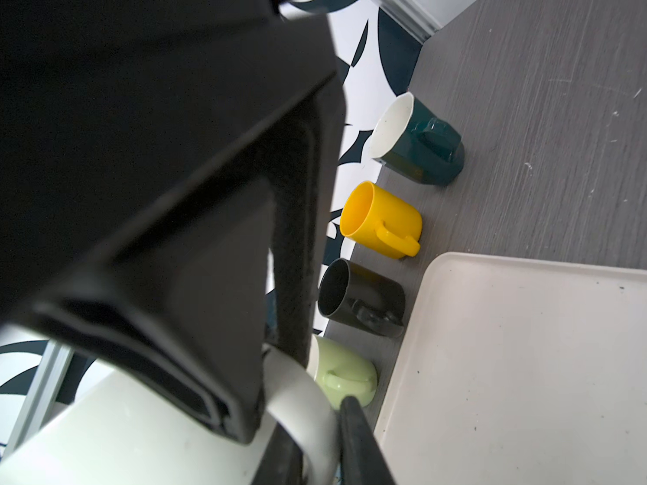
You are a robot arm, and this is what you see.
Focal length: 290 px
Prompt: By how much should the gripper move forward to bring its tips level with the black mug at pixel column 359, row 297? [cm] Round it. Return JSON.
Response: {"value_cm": 24}

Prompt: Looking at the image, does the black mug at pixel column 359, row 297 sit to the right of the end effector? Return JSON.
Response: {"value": true}

